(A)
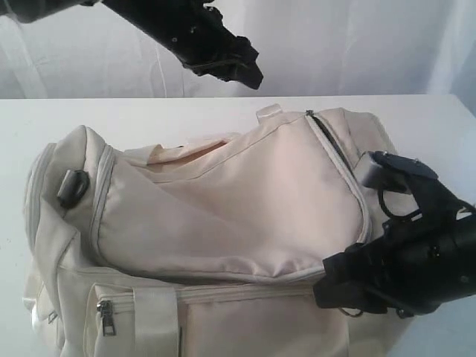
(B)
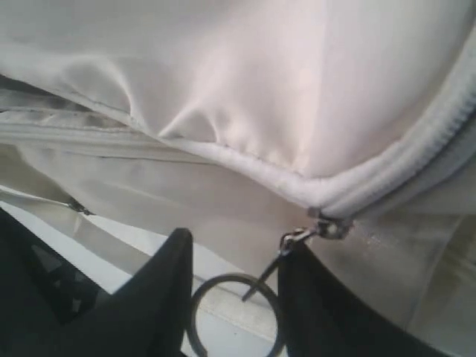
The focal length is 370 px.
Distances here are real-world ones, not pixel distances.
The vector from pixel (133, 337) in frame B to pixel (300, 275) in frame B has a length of 4.1 cm.
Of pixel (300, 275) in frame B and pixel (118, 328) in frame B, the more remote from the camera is pixel (300, 275) in frame B.
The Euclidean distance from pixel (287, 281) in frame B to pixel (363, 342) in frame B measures 2.6 cm.
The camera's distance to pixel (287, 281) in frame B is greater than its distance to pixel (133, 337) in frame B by 2.5 cm.
